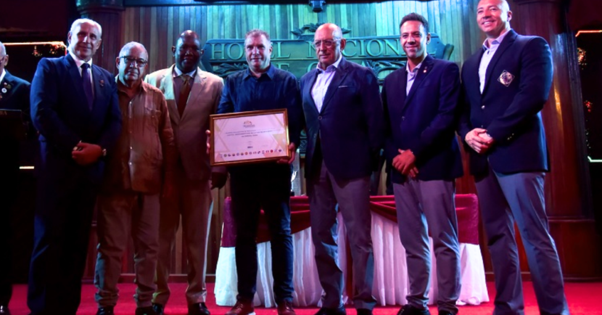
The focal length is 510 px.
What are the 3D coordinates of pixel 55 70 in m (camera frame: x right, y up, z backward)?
(-1.26, 0.45, -2.60)

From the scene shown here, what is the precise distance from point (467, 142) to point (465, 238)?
1.11m

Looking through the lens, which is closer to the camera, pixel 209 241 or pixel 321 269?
pixel 321 269

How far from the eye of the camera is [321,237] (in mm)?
2734

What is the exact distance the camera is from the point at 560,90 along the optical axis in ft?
15.2

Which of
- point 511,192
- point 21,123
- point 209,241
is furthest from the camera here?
point 209,241

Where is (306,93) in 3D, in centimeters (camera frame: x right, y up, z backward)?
(3, 37, -290)

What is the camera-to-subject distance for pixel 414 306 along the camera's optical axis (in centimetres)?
253

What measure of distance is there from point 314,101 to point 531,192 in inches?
47.6

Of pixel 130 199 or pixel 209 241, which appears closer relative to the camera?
pixel 130 199

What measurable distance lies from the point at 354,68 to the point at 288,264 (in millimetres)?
1142

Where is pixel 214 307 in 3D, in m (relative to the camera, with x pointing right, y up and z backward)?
(-0.57, -0.99, -3.36)

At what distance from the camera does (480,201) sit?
2.57 meters

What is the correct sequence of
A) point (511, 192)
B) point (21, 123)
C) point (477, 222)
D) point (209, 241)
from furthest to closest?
point (209, 241), point (477, 222), point (21, 123), point (511, 192)

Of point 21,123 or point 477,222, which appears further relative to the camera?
point 477,222

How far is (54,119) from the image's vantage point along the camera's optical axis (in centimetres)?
249

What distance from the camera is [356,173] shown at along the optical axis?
264 cm

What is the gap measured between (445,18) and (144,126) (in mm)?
3310

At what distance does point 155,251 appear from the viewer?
9.30ft

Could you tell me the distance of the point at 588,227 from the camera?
4.45 metres

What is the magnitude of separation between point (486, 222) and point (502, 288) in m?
0.32

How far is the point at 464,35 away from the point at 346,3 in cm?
118

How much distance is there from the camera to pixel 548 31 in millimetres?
4676
